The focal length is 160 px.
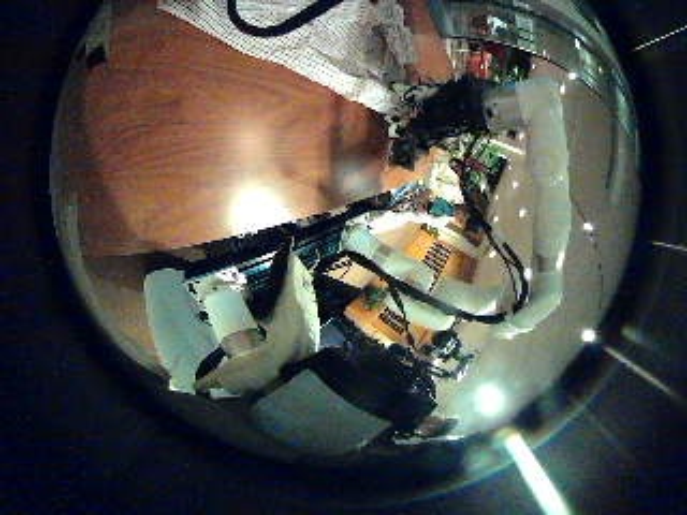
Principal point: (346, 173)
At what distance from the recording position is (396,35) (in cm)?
22.1

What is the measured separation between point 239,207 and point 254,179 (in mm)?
47

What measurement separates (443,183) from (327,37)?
4.194ft

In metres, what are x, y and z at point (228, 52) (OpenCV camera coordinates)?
(-0.125, -0.129, 0.120)

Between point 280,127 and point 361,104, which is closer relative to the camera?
point 280,127

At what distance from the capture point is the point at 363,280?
3643 millimetres

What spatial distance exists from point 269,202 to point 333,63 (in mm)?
227

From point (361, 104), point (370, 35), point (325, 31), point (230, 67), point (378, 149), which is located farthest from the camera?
point (378, 149)

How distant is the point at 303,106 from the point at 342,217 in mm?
392

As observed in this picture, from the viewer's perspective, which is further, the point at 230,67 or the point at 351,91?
the point at 351,91

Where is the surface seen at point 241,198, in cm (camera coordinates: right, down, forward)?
(-14.3, 3.4, 19.8)

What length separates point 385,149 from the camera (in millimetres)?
418

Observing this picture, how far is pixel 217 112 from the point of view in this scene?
0.462 ft

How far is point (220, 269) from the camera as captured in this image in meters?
0.245

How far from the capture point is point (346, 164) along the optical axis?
0.330 meters

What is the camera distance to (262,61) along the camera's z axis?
0.151m

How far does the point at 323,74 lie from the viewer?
20.5 cm

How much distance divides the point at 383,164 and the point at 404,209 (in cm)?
66.0

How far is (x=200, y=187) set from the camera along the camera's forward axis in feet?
0.499

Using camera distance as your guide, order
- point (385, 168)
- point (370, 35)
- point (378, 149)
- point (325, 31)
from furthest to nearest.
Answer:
point (385, 168) → point (378, 149) → point (370, 35) → point (325, 31)

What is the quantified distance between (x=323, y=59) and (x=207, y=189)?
0.225m

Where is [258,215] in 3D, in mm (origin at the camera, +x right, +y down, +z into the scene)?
(-134, 64, 226)

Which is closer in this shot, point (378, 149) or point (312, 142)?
point (312, 142)
